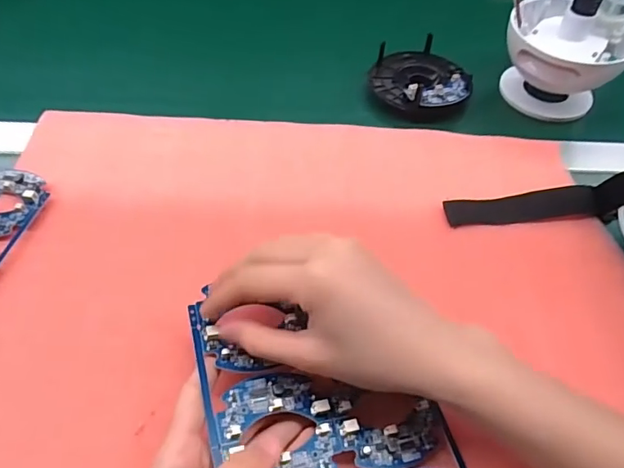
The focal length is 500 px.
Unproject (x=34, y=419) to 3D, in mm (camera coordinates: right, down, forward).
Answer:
(-167, 112, 299)

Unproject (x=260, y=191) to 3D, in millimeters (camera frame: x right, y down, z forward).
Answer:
(-43, -35, 417)

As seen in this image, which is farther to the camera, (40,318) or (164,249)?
(164,249)

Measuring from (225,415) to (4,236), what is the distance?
0.746 feet

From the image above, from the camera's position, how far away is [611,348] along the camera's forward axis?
1.108ft

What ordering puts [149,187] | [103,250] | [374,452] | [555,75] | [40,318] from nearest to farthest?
[374,452] < [40,318] < [103,250] < [149,187] < [555,75]

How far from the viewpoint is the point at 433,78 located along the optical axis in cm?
51.8

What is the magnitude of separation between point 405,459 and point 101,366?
0.198m

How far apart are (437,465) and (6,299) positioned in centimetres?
30.2

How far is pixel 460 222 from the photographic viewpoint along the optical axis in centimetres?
39.6

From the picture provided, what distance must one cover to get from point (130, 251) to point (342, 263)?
19.8cm

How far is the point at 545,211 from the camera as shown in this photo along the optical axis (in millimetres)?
408

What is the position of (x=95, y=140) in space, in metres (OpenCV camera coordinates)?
(-0.190, -0.082, 0.434)

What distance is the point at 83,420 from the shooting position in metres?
0.300

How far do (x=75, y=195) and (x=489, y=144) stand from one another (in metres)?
0.363

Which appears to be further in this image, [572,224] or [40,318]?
[572,224]

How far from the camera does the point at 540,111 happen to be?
51.2cm

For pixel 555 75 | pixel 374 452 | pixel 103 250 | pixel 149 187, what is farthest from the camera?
pixel 555 75

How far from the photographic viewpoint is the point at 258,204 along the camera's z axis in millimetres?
409

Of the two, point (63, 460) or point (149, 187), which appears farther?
point (149, 187)

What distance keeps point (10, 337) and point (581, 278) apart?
0.404m

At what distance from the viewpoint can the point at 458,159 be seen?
43.8 centimetres

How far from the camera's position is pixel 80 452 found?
28.9cm
